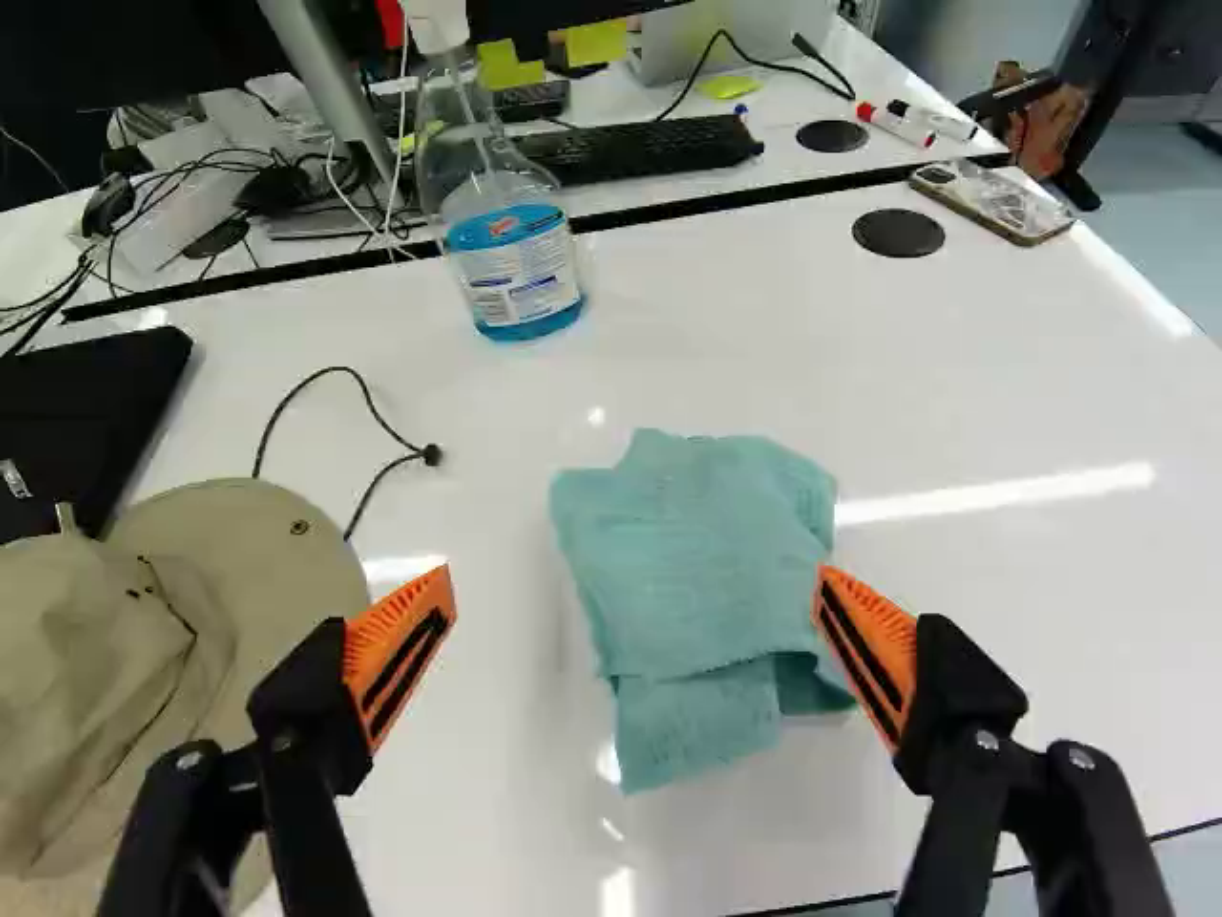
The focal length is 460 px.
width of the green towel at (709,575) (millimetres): 130
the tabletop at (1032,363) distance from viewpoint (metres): 0.37
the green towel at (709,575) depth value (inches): 9
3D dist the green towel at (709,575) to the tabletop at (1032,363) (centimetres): 35
